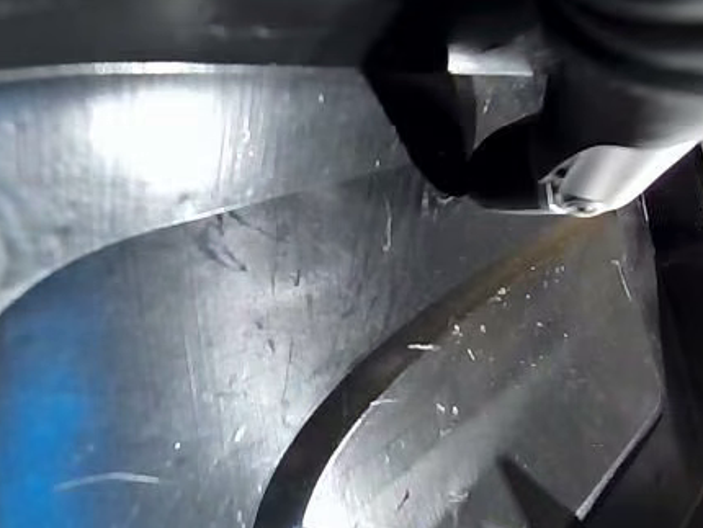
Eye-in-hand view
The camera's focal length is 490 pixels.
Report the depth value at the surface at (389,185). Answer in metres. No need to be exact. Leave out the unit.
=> 0.09
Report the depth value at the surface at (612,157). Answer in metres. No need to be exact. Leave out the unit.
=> 0.07
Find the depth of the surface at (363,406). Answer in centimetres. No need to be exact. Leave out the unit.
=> 8
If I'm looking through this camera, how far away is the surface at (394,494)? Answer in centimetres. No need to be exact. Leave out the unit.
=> 9
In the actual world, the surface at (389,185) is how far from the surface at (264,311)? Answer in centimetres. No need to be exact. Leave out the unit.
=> 3
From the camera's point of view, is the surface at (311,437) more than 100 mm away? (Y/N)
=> N
